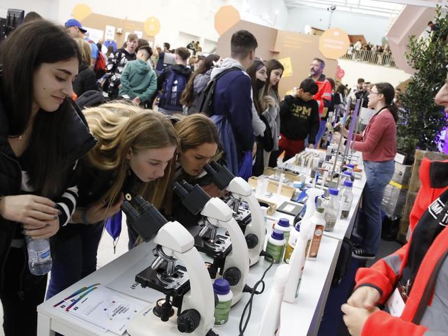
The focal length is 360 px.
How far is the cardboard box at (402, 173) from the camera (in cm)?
420.3
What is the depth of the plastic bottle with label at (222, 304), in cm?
111.1
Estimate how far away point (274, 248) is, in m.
1.471
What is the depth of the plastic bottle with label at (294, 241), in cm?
154.9
